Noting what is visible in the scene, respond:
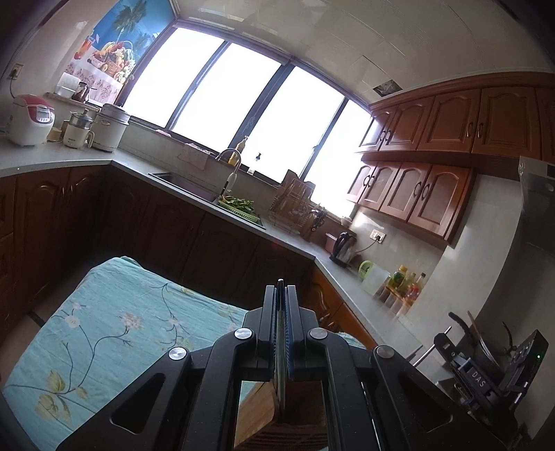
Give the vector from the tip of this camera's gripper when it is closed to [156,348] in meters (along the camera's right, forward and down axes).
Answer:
(-0.189, 0.125, 0.134)

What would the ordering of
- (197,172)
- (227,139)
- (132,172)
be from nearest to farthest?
(132,172), (197,172), (227,139)

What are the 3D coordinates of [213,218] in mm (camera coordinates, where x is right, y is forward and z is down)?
(-364, 1122, -105)

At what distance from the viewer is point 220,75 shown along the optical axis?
149.1 centimetres

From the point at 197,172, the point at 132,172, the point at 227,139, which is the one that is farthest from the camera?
the point at 227,139

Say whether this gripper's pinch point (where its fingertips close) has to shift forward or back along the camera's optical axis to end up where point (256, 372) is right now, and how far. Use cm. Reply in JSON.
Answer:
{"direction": "back", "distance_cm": 6.5}

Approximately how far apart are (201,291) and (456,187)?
1.577m

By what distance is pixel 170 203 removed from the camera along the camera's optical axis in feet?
3.438

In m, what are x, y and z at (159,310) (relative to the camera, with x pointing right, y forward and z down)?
(-0.224, 0.330, 0.134)

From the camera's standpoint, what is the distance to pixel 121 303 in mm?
284

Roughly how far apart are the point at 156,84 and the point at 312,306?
2.275 meters

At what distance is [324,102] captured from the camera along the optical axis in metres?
1.741

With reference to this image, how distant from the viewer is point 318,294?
1109mm

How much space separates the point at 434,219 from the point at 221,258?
1198 mm

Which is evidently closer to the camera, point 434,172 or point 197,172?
point 434,172

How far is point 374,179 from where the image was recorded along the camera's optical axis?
1.537m

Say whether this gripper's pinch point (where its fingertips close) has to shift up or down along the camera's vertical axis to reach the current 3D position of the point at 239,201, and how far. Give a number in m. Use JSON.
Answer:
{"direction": "up", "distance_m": 0.265}

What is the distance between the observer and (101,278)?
0.296m

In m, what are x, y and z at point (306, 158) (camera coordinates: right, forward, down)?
(0.241, 1.878, -0.732)

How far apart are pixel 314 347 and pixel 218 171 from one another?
1661 mm

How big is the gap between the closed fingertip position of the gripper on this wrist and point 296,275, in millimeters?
1203

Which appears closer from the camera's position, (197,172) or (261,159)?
(197,172)

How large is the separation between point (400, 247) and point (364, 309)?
818mm

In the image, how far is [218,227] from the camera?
3.742 feet

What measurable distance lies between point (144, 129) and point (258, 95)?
1049 mm

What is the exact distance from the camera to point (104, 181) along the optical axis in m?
0.917

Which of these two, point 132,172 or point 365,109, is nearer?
point 132,172
